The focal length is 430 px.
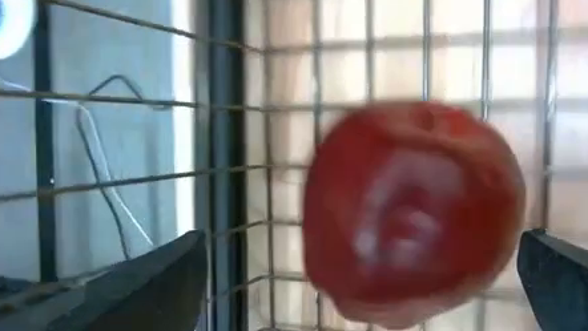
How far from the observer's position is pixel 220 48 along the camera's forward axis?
0.675 ft

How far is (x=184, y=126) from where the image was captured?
21.6cm

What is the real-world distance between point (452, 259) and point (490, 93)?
88mm

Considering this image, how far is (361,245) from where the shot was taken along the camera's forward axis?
0.13m

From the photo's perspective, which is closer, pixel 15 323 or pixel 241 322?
pixel 15 323

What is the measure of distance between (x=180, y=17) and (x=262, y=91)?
5.3 cm

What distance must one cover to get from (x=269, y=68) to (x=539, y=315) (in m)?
0.16

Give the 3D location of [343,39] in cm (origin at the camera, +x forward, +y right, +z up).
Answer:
(20.2, 2.4, 5.9)

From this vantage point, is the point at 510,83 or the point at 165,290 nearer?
the point at 165,290

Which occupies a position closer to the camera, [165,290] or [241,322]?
[165,290]

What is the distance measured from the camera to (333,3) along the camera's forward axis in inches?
8.01

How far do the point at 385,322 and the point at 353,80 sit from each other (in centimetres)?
10.9

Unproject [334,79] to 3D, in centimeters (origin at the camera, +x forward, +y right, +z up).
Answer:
(20.5, 2.0, 4.1)

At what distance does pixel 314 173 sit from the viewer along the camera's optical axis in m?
0.15

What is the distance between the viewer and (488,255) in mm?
131

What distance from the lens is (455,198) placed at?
12.5 centimetres

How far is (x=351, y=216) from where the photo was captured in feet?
0.43

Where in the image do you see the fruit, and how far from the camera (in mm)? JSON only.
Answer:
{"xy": [410, 213], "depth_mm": 128}
